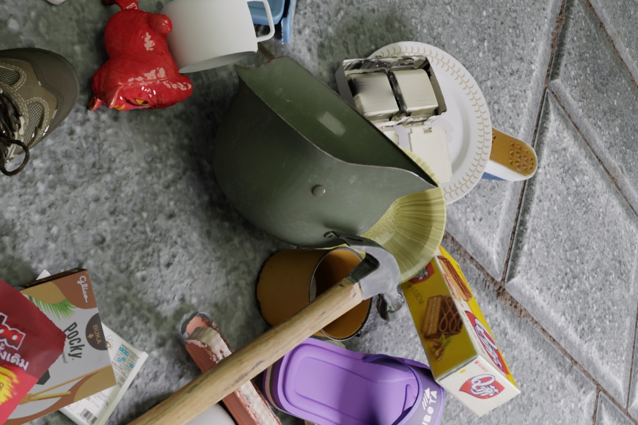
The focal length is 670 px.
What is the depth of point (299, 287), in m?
0.722
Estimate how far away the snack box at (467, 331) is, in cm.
86.8
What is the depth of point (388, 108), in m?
0.882
